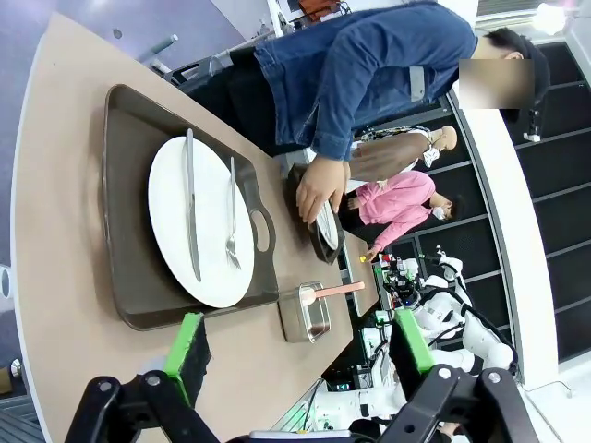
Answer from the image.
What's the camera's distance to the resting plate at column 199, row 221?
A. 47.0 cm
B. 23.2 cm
A. 47.0 cm

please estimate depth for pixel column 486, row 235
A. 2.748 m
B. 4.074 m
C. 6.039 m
B. 4.074 m

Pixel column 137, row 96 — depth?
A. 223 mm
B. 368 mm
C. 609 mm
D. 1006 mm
B. 368 mm

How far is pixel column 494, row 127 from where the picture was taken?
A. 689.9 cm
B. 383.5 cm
B. 383.5 cm

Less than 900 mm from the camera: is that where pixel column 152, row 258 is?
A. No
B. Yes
B. Yes

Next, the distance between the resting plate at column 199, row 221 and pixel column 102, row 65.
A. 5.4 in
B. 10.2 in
B. 10.2 in

